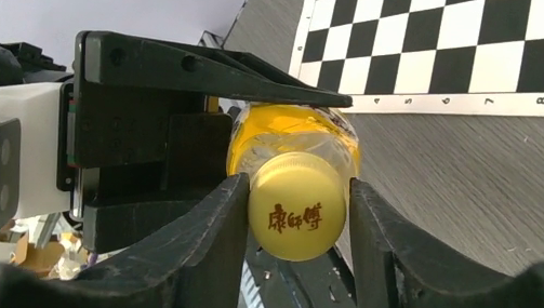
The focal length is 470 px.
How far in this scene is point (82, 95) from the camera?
206 mm

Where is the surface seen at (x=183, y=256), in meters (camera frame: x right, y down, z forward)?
(-0.016, 0.018, 0.086)

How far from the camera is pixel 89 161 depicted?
0.702ft

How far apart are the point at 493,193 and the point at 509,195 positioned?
0.036 ft

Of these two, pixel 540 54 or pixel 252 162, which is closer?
pixel 252 162

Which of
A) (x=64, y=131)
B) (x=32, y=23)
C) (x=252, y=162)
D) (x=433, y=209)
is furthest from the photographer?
(x=32, y=23)

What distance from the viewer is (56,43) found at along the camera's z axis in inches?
27.89

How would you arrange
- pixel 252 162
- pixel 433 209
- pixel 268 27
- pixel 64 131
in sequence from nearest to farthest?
1. pixel 252 162
2. pixel 64 131
3. pixel 433 209
4. pixel 268 27

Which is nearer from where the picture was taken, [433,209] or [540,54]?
[540,54]

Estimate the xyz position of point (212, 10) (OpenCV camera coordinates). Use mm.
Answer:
(-94, -231, 749)

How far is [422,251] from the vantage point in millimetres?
85

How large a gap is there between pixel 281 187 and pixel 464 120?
0.771ft

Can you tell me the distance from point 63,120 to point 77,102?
15mm

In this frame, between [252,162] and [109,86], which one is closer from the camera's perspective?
[252,162]

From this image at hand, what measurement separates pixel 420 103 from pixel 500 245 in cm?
12.7

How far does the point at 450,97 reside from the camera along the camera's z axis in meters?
0.34

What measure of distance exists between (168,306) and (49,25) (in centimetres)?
72.3

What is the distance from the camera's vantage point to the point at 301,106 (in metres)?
0.23

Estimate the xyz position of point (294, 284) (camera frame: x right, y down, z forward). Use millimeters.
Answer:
(22, 124, 449)

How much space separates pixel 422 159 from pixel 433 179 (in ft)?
0.07

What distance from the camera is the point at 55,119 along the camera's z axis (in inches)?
8.49

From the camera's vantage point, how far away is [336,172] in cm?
16.0

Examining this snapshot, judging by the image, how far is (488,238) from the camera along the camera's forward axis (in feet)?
0.98
